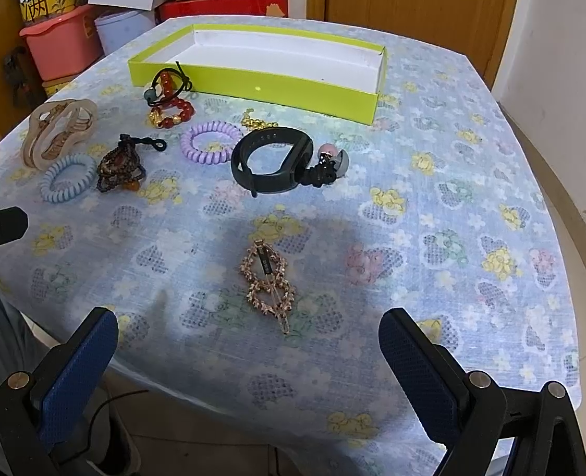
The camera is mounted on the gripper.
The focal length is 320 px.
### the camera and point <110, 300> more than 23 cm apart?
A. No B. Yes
A.

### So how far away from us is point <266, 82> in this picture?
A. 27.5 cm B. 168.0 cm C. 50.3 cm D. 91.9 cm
A.

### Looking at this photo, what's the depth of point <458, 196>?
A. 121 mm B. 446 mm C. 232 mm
C.

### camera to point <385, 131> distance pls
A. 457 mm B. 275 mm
B.

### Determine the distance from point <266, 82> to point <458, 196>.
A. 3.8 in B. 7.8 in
B.

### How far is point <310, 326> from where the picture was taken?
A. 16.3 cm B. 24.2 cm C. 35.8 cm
A.

